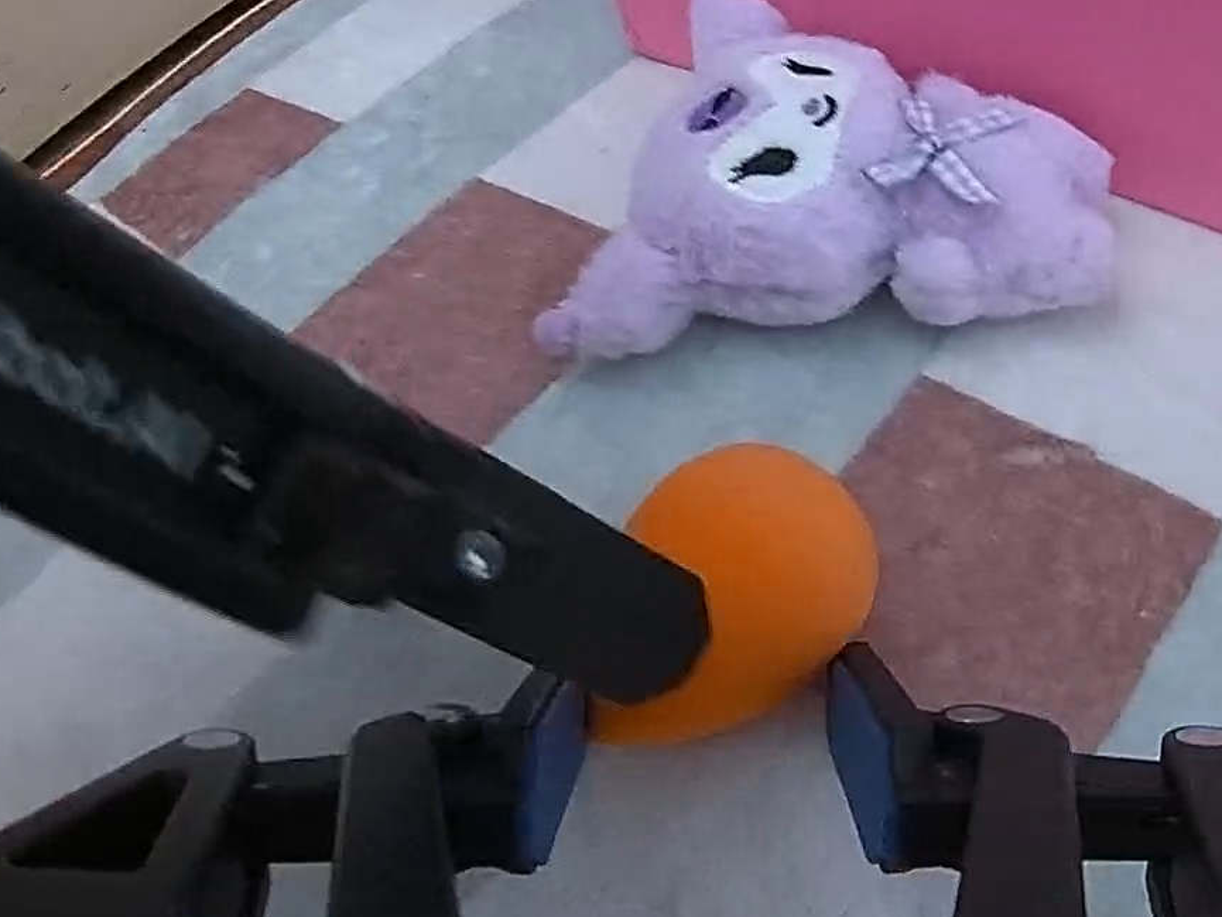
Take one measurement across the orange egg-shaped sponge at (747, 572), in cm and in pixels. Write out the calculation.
Physical span ≈ 4.4 cm
Opposite edges: (719, 730), (771, 447)
Span in pixels = √((771 - 719)² + (730 - 447)²) = 288 px
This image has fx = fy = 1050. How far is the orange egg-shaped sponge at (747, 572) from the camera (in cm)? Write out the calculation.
Depth = focal length · physical span / span in pixels = 1050 · 4.4 / 288 = 16.0 cm
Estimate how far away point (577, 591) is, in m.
0.107
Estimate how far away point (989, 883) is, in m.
0.069
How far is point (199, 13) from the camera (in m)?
0.381
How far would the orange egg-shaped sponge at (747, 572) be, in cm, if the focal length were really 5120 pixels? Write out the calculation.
Depth = focal length · physical span / span in pixels = 5120 · 4.4 / 288 = 78.2 cm
